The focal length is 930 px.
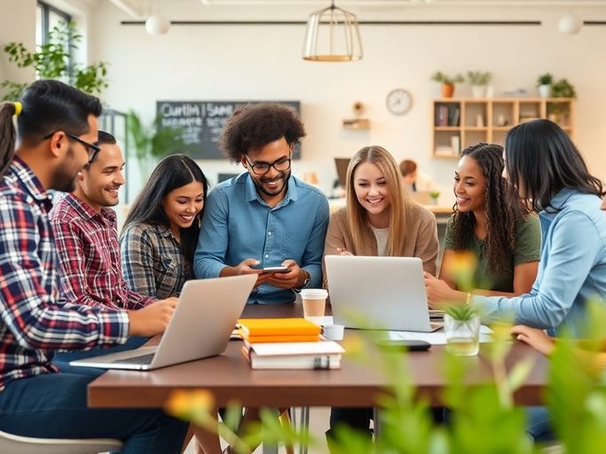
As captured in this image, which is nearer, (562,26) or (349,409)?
(349,409)

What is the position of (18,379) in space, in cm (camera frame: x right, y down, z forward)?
(-62, 33, 202)

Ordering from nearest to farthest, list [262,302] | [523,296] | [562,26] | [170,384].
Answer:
[170,384] → [523,296] → [262,302] → [562,26]

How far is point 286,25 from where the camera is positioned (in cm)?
1064

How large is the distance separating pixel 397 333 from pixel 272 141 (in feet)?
3.51

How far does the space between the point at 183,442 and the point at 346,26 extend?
5898 millimetres

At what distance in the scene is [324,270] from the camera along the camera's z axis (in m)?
3.34

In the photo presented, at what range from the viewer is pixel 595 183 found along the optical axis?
267 centimetres

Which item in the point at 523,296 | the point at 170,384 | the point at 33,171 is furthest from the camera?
the point at 523,296

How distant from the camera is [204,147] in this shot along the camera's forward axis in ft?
35.0

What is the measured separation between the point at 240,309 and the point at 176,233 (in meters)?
1.33

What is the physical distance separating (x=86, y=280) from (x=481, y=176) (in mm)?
1294

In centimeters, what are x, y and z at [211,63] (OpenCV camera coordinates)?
(-105, -188, 1068)

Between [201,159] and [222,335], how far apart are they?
8.81 meters

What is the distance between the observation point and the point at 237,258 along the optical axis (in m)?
3.34

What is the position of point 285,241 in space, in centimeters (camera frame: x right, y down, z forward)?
(-6, 5, 333)

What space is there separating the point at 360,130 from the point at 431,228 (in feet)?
25.0

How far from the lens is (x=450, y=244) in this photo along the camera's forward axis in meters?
3.18

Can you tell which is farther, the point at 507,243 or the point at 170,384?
the point at 507,243

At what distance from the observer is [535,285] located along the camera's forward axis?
2.62 metres

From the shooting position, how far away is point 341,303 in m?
2.42

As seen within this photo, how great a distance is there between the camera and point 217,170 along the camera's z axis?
422 inches

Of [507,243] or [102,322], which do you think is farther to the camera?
[507,243]
